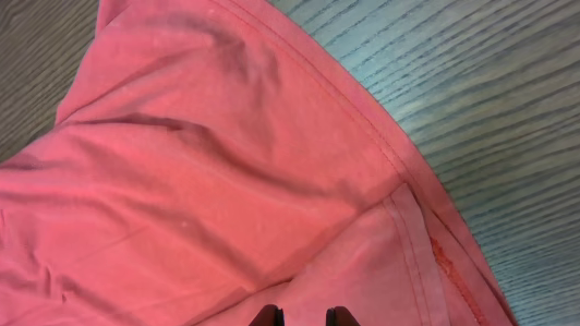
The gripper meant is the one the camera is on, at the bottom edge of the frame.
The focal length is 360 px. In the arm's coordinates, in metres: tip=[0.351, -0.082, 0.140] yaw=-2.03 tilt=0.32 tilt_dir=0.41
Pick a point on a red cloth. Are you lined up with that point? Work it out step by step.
Red cloth: pixel (225, 190)
Spot straight below the gripper: (359, 198)
Error right in the image ≈ -0.097 m
Error up in the image ≈ 0.001 m
Image right, in the arm's axes = (cos(yaw), sin(yaw)) = (cos(-2.03), sin(-2.03)) = (-0.443, -0.896)
Image up, in the arm's axes = (-sin(yaw), cos(yaw)) = (0.896, -0.443)
Move = error right × image right + error up × image up = -0.097 × (-0.443, -0.896) + 0.001 × (0.896, -0.443) = (0.044, 0.086) m
New position = tip + move = (0.351, -0.082) + (0.044, 0.086) = (0.395, 0.004) m
Length of the move = √(0.044² + 0.086²) = 0.097 m
Lined up (within 0.02 m)? 0.097 ≥ 0.02, so no
